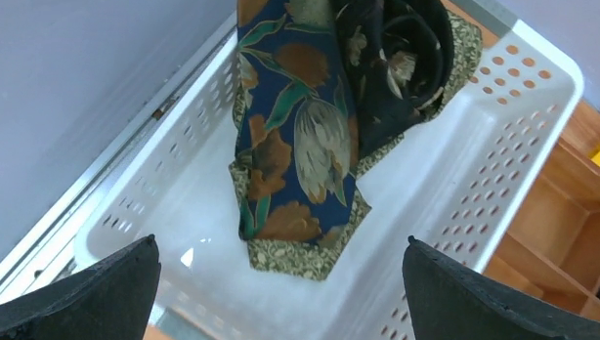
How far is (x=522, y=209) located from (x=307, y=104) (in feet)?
0.72

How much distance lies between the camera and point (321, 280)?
321mm

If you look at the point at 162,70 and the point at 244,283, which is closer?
the point at 244,283

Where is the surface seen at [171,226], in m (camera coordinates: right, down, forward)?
(-0.097, 0.042, 0.313)

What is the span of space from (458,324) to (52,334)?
0.09m

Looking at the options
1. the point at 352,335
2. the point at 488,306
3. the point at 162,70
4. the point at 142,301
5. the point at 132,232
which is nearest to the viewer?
the point at 488,306

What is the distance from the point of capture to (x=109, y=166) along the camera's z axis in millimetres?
336

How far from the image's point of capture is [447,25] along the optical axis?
29.4 cm

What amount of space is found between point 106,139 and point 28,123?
9.5cm

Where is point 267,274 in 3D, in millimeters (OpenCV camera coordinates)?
(-25, 79, 316)

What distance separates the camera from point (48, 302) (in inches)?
3.27

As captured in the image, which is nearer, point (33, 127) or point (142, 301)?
point (142, 301)

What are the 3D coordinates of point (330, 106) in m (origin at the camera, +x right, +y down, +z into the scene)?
(0.019, -0.039, 0.270)

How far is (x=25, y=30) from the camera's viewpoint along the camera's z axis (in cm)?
19.7

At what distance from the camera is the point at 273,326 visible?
0.31 m

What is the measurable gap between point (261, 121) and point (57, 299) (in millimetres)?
176

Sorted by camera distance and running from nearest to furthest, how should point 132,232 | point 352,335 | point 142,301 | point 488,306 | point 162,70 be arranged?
point 488,306, point 142,301, point 132,232, point 352,335, point 162,70

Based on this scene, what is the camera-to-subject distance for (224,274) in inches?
12.22

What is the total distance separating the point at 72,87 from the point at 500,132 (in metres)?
0.32

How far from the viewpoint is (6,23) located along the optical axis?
0.19 meters

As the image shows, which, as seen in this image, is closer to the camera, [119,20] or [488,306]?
[488,306]

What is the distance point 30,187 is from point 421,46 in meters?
0.29

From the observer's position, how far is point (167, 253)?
1.007 ft
